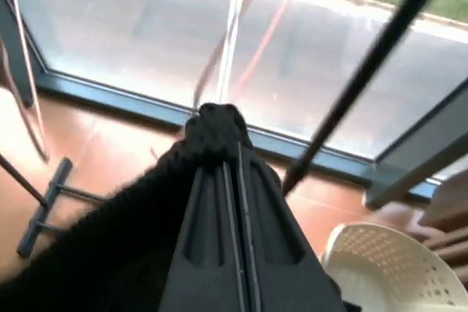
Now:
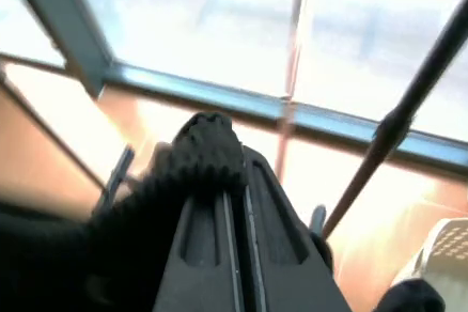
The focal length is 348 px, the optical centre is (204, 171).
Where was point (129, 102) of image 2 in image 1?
[64, 113]
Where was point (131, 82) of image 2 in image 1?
[68, 93]
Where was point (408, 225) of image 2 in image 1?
[317, 227]
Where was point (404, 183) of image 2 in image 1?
[314, 190]
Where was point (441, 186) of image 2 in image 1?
[340, 192]
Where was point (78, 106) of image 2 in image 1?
[9, 114]
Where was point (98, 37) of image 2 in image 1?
[32, 47]
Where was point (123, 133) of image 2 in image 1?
[59, 144]
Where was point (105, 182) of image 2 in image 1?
[41, 193]
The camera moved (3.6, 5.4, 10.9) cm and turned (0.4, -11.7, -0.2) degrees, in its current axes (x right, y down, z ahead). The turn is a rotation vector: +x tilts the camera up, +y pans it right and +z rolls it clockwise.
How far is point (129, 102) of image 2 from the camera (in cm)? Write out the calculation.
Match in image 1: (64, 113)
Lens distortion: small
Without the rotation = (64, 113) rotated by (-0.4, 11.7, 0.2) degrees = (142, 118)
Disparity in y = 118 - 102 = 16 px
Pixels from centre = 118 - 171 = -53 px
Depth = (focal length * move down - pixels from centre * move ahead) / disparity = (348 * 5.4 - (-53) * 10.9) / 16 = (1879.2 - (-577.7)) / 16 = 2456.9 / 16 = 153.6 cm
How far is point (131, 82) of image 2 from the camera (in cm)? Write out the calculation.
Match in image 1: (68, 93)
Lens distortion: small
Without the rotation = (68, 93) rotated by (-0.4, 11.7, 0.2) degrees = (145, 99)
Disparity in y = 99 - 82 = 17 px
Pixels from centre = 99 - 171 = -72 px
Depth = (focal length * move down - pixels from centre * move ahead) / disparity = (348 * 5.4 - (-72) * 10.9) / 17 = (1879.2 - (-784.8)) / 17 = 2664 / 17 = 156.7 cm
